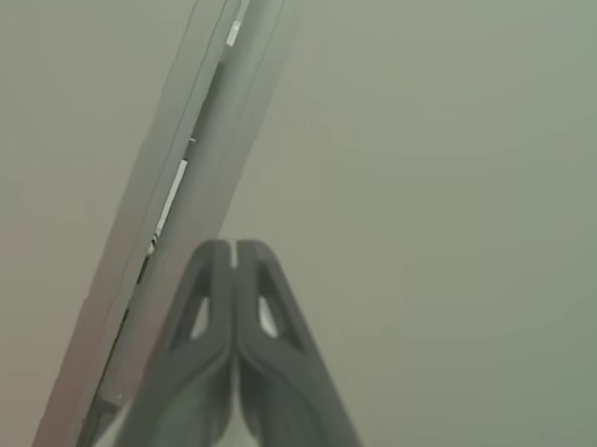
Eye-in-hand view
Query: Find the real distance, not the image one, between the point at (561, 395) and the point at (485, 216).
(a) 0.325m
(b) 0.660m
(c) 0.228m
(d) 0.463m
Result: (c)
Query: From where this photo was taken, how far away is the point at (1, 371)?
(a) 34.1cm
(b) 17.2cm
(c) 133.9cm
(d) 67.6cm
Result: (a)
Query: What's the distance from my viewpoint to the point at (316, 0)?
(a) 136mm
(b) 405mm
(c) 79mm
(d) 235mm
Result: (b)
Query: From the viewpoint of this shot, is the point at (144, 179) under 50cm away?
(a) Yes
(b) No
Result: (a)
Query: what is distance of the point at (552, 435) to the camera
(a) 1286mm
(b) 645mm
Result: (b)
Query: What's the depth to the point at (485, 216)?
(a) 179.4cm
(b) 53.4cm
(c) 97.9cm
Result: (b)
